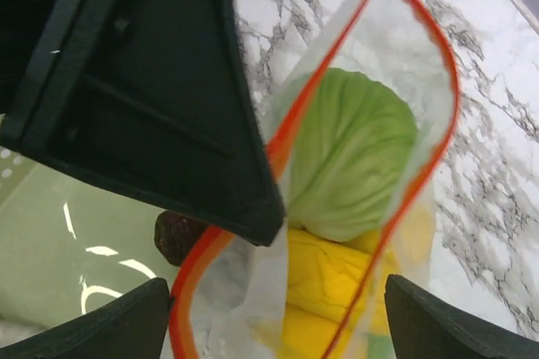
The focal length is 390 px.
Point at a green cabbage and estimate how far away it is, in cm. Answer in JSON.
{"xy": [359, 130], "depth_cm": 19.9}
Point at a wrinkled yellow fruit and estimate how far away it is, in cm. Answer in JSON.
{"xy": [325, 268], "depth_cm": 23.2}
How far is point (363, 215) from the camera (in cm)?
21.4
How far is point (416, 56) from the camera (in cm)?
41.2
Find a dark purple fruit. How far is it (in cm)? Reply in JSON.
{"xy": [176, 233], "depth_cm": 31.9}
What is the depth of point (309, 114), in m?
0.20
